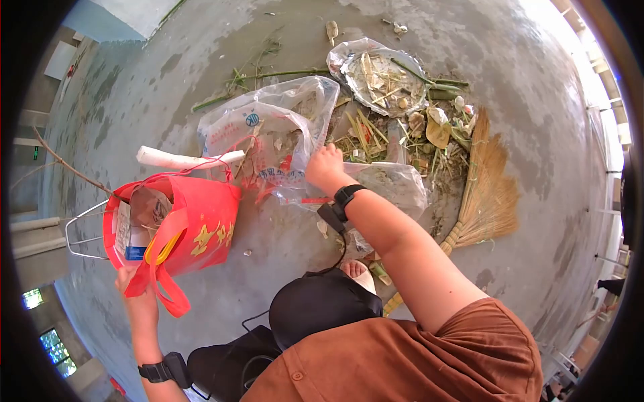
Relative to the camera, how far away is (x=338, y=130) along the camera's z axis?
0.616m

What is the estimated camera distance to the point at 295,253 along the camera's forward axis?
671 millimetres

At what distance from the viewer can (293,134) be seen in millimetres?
658

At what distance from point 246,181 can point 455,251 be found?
30.31 inches

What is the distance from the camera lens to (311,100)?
65.5cm

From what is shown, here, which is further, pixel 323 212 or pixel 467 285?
pixel 323 212

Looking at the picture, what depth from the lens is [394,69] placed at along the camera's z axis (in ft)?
1.903

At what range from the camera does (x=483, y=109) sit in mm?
533

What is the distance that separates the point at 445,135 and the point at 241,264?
837mm

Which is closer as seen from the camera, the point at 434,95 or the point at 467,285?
the point at 467,285

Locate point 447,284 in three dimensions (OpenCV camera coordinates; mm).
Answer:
(142, 97, 189)

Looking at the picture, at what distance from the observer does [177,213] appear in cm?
24.2

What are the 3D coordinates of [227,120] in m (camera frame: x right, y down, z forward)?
(-0.308, -0.254, 0.581)

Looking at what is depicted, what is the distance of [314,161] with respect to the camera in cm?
47.7

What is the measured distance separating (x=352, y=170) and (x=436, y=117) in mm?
361

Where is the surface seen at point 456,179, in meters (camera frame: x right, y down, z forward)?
(0.483, -0.072, 0.632)

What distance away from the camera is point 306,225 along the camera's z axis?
26.17 inches

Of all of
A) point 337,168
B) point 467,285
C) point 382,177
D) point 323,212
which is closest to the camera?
point 467,285

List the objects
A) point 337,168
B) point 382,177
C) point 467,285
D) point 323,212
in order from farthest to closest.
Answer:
point 382,177 → point 337,168 → point 323,212 → point 467,285

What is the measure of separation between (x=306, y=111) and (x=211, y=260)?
0.553 meters

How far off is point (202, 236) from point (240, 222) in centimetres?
31.7

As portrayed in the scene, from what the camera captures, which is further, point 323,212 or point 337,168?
point 337,168

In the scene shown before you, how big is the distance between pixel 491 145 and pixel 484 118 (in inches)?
4.39
